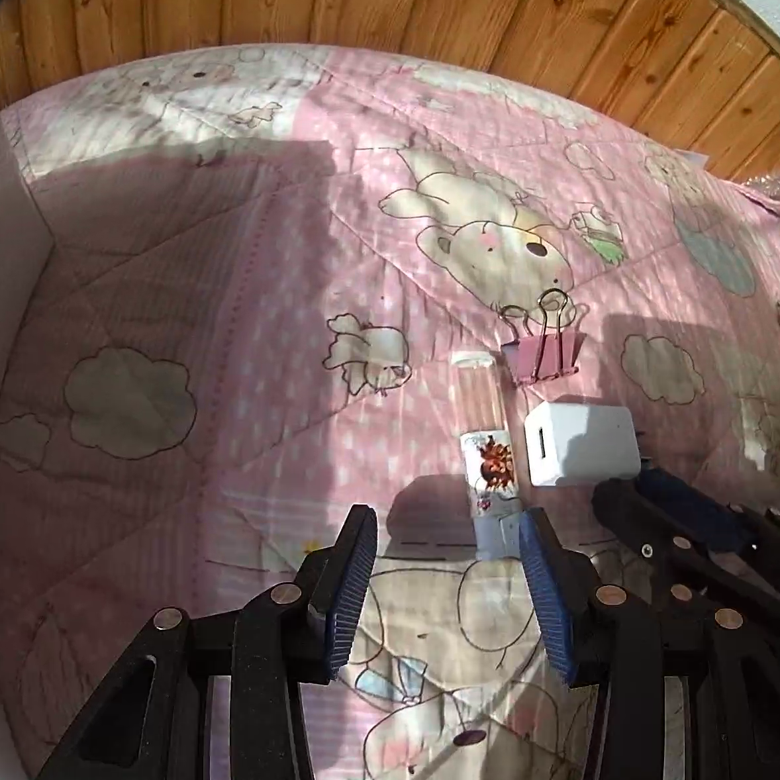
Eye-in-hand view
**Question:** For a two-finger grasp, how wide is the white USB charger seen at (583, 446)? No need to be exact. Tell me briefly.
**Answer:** Around 0.03 m, I'd say.

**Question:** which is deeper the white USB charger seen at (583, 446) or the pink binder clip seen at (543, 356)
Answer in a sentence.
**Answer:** The farther one is the pink binder clip.

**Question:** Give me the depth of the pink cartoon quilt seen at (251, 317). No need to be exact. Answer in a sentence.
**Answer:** The depth is 0.15 m.

